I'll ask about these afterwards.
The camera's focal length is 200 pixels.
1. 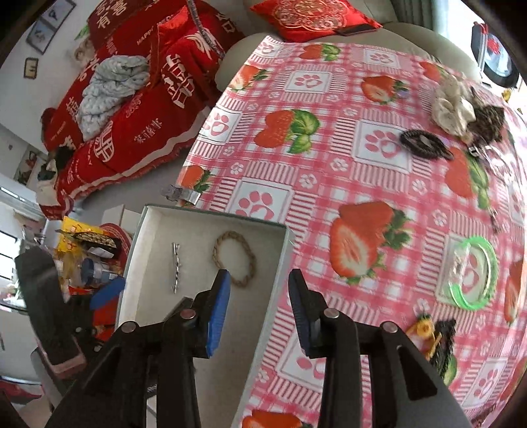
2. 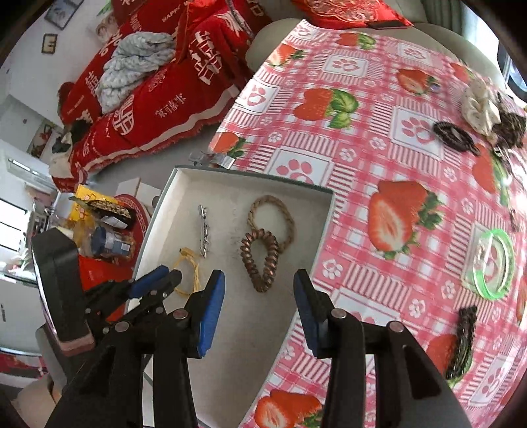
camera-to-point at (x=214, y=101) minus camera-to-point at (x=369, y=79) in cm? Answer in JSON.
{"value_cm": 60.2}
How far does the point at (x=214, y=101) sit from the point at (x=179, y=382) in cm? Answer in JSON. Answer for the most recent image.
{"value_cm": 101.3}
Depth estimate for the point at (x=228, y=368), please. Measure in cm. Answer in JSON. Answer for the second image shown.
{"value_cm": 18.3}
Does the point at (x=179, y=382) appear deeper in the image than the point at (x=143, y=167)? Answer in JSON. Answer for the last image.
{"value": false}
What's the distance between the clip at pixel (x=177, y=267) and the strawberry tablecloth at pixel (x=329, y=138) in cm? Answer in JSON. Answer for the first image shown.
{"value_cm": 24.6}
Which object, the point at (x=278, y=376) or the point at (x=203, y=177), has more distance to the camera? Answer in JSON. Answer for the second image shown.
{"value": "point at (x=203, y=177)"}
